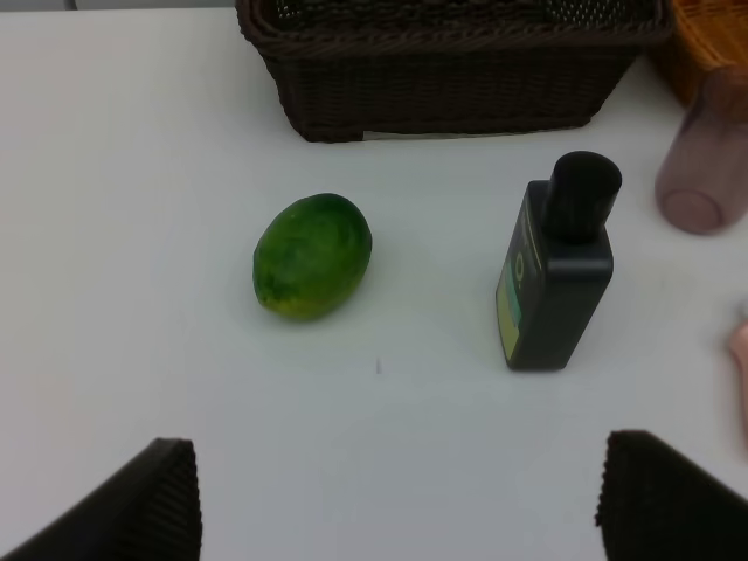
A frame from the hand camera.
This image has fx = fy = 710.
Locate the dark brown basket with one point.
(444, 83)

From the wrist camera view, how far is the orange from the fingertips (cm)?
Can't see any orange.

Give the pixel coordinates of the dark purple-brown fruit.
Can't see any dark purple-brown fruit.

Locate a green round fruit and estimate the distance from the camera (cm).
(313, 255), 39.2 centimeters

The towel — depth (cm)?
Not visible.

